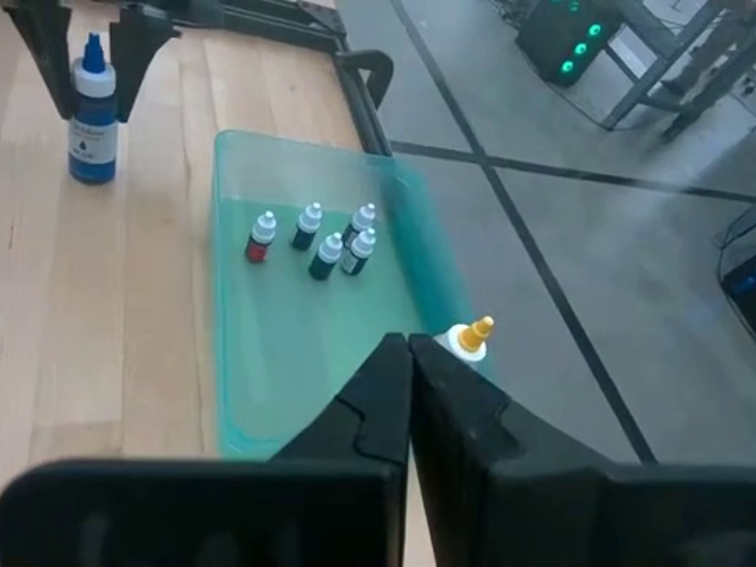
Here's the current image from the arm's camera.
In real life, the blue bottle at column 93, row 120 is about 11 centimeters long.
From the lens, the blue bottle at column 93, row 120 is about 37 centimeters away.
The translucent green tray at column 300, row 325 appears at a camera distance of 40 centimeters.
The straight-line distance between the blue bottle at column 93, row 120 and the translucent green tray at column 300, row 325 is 21 centimeters.
